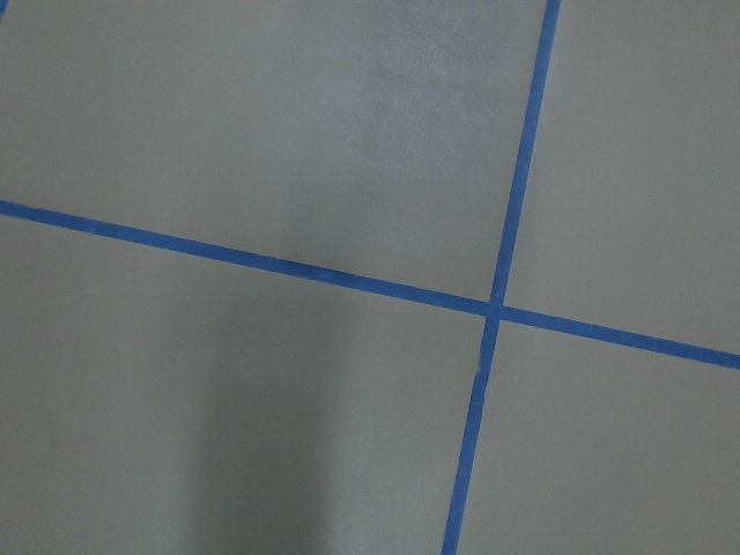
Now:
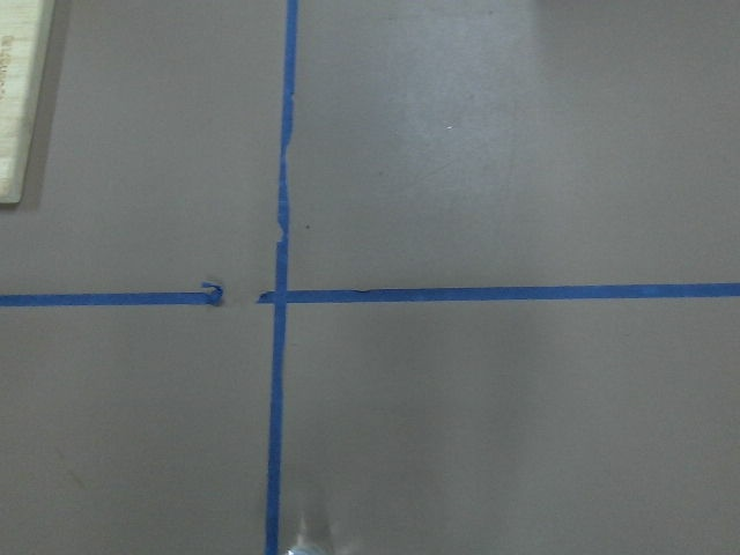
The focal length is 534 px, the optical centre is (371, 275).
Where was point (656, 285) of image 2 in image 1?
[337, 270]
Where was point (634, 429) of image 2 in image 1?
[270, 410]
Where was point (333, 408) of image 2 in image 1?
out of view
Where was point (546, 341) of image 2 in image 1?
[210, 304]
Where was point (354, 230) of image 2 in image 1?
[42, 140]
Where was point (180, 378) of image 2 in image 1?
out of view
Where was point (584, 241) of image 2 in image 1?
[280, 208]
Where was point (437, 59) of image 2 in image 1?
out of view
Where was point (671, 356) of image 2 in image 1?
[328, 345]
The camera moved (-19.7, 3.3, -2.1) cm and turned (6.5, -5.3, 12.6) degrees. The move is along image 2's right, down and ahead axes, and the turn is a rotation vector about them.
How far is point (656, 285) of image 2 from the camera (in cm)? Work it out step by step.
Match in image 1: (337, 270)
Lens distortion: small
Without the rotation = (337, 270) rotated by (-6.5, 5.3, -12.6) degrees = (392, 332)
Shift in x = 392 - 656 = -264 px
Pixels from centre = 392 - 371 = 21 px
Depth = (focal length * move right - pixels from centre * move ahead) / shift = (534 * (-19.7) - 21 * (-2.1)) / (-264) = (-10519.8 - (-44.1)) / (-264) = -10475.7 / (-264) = 39.7 cm
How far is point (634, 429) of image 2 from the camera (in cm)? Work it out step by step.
Match in image 1: (270, 410)
Lens distortion: small
Without the rotation = (270, 410) rotated by (-6.5, 5.3, -12.6) degrees = (357, 489)
Shift in x = 357 - 634 = -277 px
Pixels from centre = 357 - 371 = -14 px
Depth = (focal length * move right - pixels from centre * move ahead) / shift = (534 * (-19.7) - (-14) * (-2.1)) / (-277) = (-10519.8 - 29.4) / (-277) = -10549.2 / (-277) = 38.1 cm
